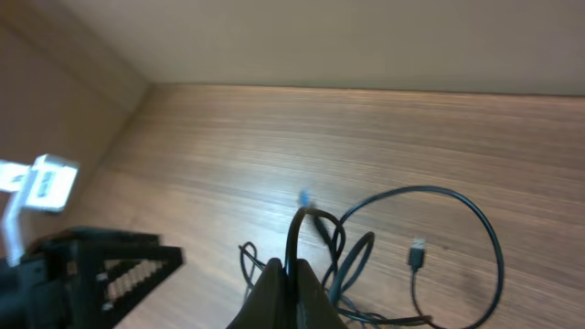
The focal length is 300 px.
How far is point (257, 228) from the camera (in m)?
0.48
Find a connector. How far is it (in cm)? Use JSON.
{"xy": [417, 248], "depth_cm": 36.9}
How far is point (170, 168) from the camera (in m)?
0.65
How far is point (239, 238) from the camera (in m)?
0.49
